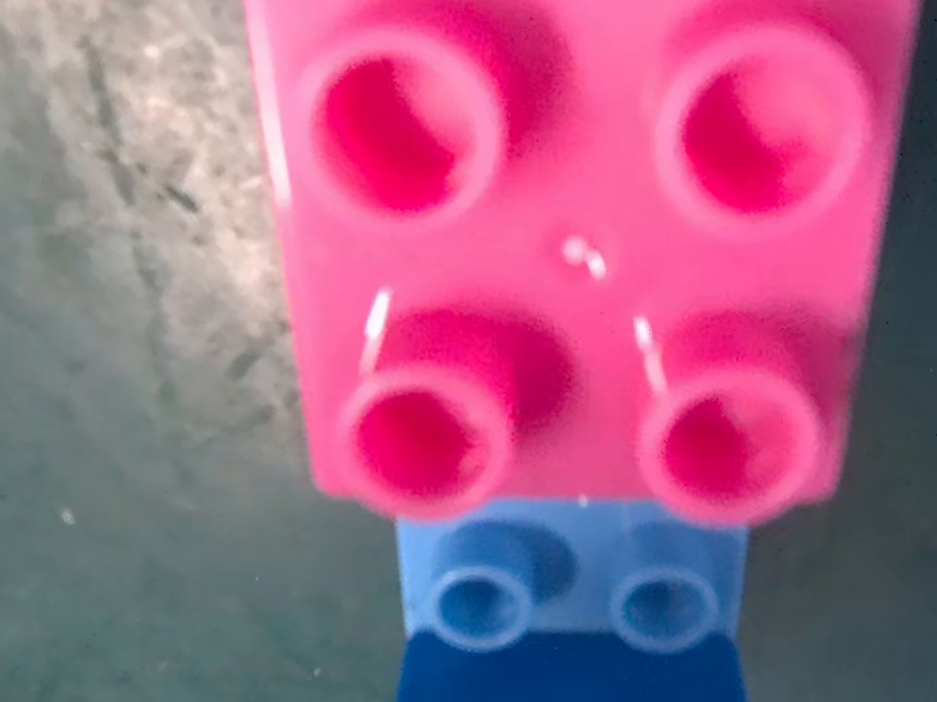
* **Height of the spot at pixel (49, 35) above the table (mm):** 0
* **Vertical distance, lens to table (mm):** 84
